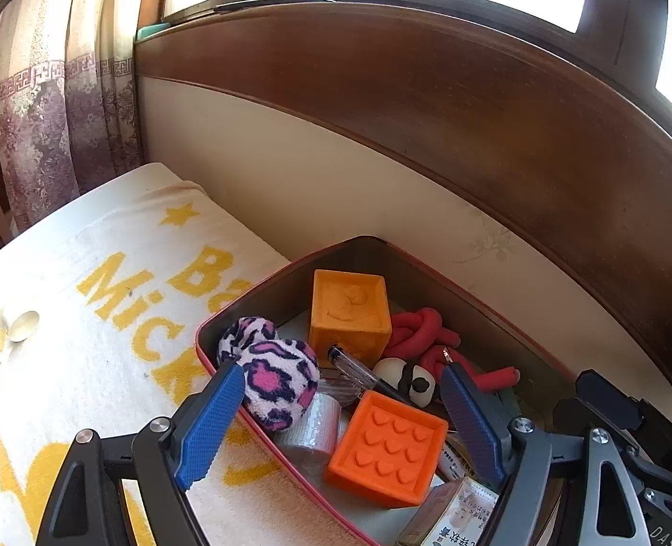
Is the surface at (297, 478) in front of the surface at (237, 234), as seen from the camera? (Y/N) Y
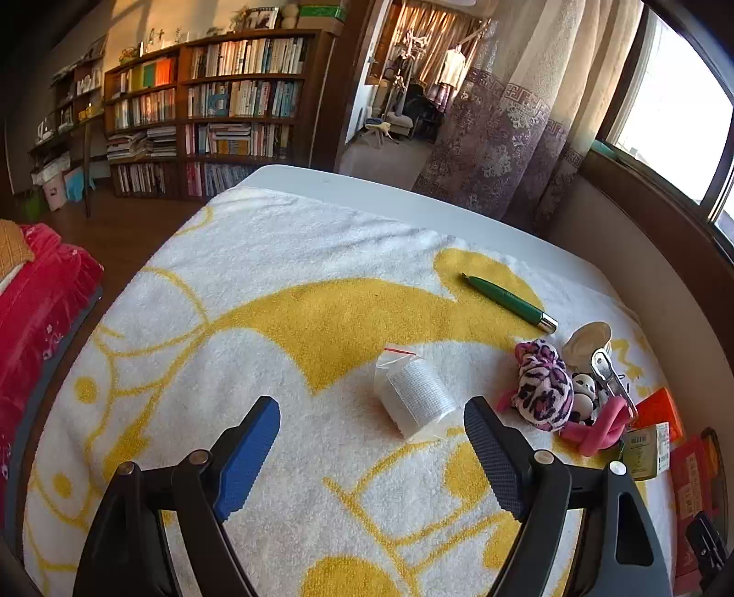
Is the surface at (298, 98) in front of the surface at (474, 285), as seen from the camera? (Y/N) N
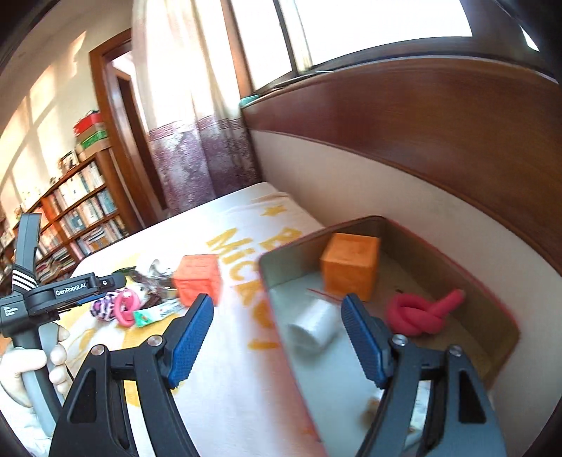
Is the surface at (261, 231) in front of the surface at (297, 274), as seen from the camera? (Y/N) N
